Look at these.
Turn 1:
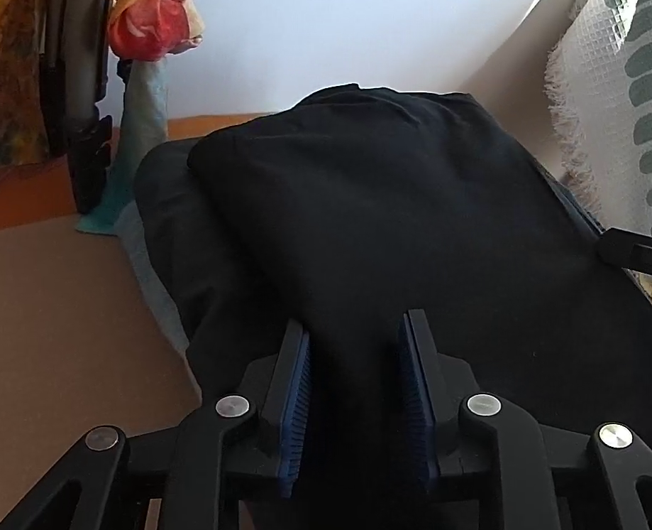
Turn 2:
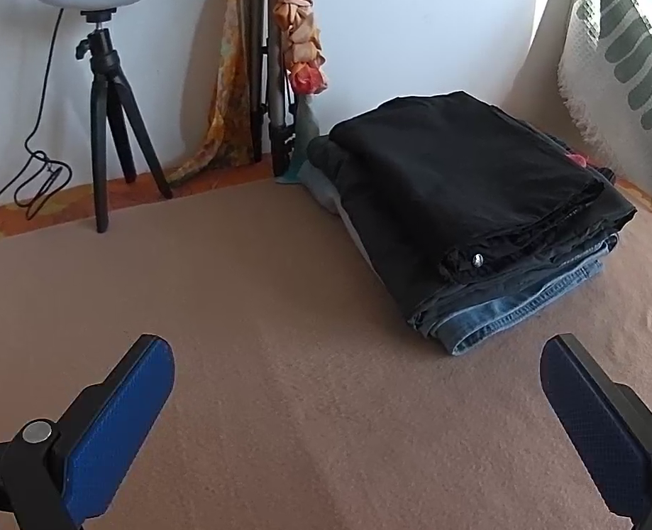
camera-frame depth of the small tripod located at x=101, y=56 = 14 in
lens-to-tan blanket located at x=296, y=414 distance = 11 in
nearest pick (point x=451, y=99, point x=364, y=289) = point x=364, y=289
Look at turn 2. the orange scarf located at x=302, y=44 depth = 16 in
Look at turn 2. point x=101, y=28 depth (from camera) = 14 in
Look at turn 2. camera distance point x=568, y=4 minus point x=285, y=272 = 9 in
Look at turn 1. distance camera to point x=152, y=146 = 8 in
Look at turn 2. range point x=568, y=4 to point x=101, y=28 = 30 in
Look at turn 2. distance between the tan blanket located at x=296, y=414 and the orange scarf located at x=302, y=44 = 14 in
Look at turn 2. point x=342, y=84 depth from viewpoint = 22 in
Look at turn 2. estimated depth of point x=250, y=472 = 9 in
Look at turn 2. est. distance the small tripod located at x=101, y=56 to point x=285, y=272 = 11 in
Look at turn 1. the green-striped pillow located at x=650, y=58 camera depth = 15 in
